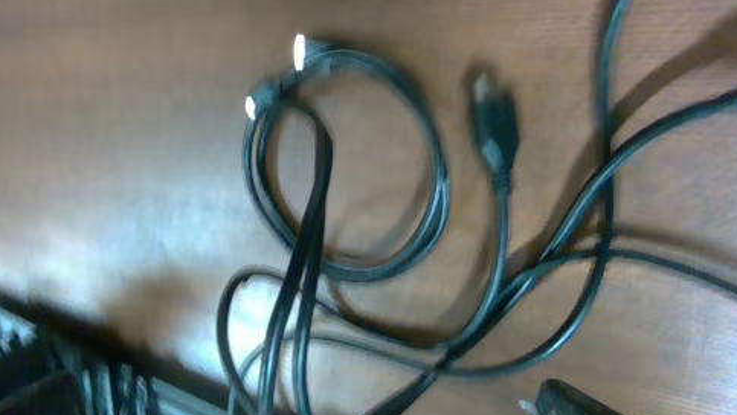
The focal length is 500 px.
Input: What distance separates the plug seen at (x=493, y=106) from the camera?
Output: 0.231 m
